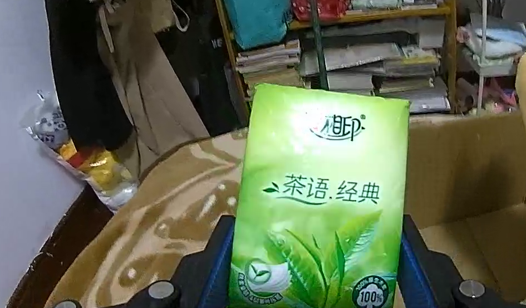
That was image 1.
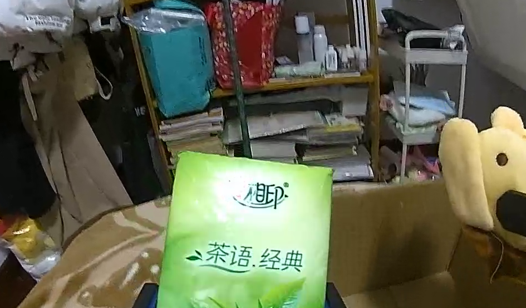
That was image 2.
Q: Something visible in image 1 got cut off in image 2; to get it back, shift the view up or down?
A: down
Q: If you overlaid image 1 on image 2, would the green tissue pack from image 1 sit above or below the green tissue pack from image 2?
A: above
